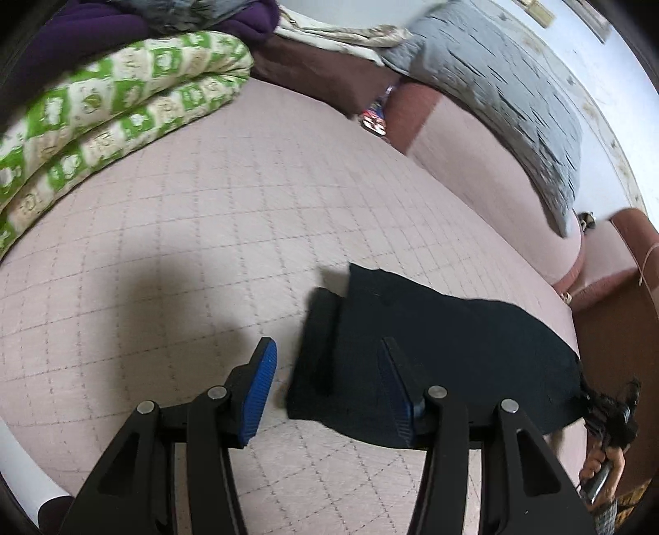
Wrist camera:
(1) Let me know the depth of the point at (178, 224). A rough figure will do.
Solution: ~178 mm
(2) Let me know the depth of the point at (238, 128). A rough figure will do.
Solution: ~285 mm
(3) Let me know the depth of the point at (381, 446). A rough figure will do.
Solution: ~151 mm
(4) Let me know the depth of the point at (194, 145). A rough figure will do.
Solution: ~235 mm
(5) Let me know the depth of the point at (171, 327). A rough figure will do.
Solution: ~138 mm
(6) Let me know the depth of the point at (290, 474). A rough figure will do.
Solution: ~120 mm
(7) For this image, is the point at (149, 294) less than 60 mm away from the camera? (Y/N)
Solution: N
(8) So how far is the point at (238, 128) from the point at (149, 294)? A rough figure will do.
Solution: ~257 mm
